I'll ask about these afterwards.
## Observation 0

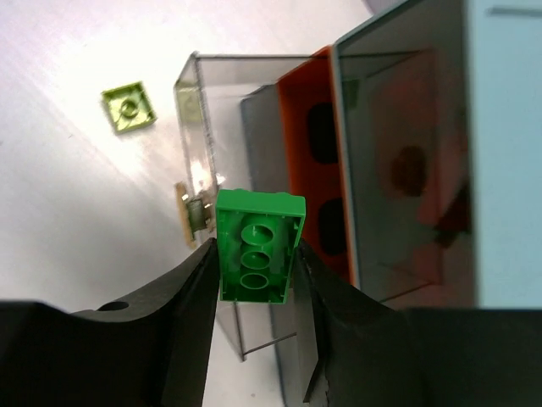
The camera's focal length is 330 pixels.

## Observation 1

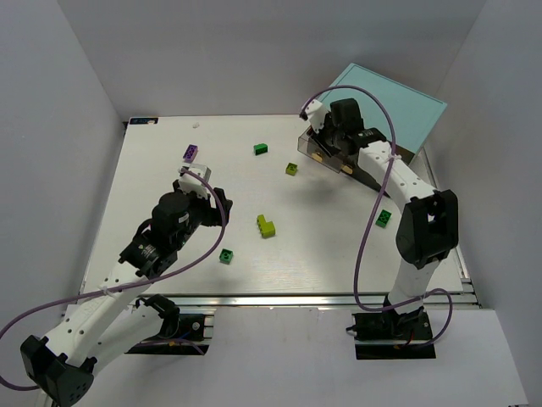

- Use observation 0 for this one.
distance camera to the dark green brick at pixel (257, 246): 13.1 cm
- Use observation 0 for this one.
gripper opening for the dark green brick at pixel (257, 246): 3.1 cm
